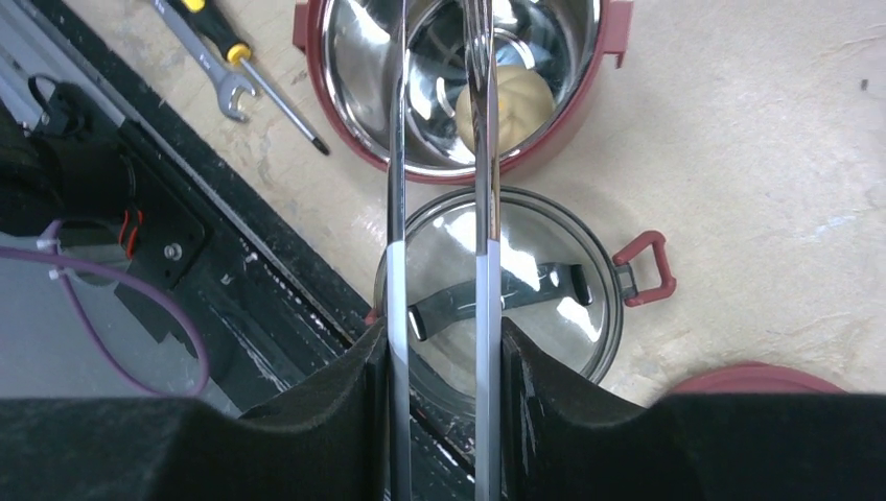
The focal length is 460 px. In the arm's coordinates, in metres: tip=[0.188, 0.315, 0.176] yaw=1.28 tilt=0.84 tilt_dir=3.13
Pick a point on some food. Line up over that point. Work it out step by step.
Food: at (525, 91)
Going straight down, the gripper lands at: (516, 295)
Error right in the image ≈ 0.009 m
Error up in the image ≈ 0.119 m
Image right, in the arm's axes = (cos(yaw), sin(yaw)) = (cos(1.28), sin(1.28)) = (0.287, 0.958)
Image up, in the arm's axes = (-sin(yaw), cos(yaw)) = (-0.958, 0.287)
Move = error right · image right + error up · image up = 0.009 · (0.287, 0.958) + 0.119 · (-0.958, 0.287) = (-0.111, 0.043) m
New position = tip + move = (0.188, 0.315) + (-0.111, 0.043) = (0.077, 0.358) m
Distance to move = √((-0.111)² + 0.043²) = 0.119 m
Lined up already (within 0.02 m)? 0.119 ≥ 0.02, so no
